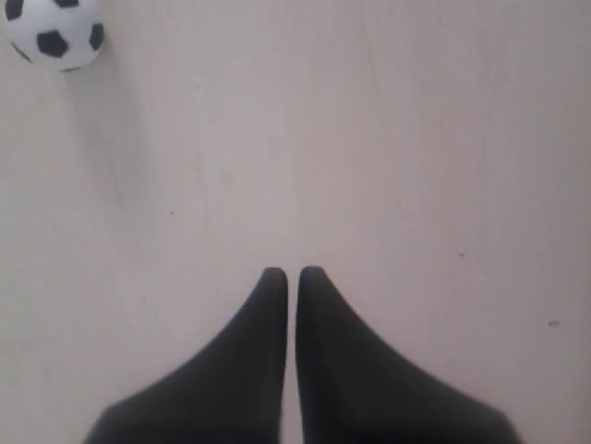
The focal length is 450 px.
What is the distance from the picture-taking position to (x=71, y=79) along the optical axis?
0.670 feet

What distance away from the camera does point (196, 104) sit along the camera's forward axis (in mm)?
202

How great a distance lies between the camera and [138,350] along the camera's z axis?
0.258m

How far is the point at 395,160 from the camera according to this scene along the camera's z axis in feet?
0.655

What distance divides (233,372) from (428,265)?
0.166 m

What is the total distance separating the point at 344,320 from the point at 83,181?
0.178 meters

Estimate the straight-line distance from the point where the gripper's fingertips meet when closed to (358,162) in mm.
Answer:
100

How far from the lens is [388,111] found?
192 mm

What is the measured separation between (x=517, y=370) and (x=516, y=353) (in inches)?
0.41

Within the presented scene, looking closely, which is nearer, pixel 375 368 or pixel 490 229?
pixel 375 368

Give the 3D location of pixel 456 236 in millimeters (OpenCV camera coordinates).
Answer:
(75, 16, 209)

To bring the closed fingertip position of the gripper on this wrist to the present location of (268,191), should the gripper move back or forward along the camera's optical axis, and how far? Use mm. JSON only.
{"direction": "forward", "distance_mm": 93}

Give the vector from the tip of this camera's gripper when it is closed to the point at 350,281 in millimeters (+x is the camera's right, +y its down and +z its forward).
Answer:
(26, 8, 105)

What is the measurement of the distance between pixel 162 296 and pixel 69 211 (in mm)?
63

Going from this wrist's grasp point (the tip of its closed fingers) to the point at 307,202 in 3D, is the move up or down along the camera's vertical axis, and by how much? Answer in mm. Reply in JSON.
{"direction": "up", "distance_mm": 32}

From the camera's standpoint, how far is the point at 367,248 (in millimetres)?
217

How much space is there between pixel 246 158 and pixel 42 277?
134mm

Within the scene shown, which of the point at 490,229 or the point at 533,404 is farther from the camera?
the point at 533,404

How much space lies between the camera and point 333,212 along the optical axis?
21.2cm

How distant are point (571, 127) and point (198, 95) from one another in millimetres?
156

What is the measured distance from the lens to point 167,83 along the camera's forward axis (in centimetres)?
20.0

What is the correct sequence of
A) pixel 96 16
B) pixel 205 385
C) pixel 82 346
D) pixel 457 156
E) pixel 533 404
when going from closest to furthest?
pixel 205 385, pixel 96 16, pixel 457 156, pixel 533 404, pixel 82 346

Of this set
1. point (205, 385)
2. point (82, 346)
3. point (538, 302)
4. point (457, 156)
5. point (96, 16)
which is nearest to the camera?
point (205, 385)

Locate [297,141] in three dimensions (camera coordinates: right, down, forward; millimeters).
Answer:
(2, -26, 202)

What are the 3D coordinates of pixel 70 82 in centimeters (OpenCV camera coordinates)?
(-10.0, -5.3, 20.5)

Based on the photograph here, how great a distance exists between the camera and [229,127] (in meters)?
0.203

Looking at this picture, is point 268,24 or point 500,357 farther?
point 500,357
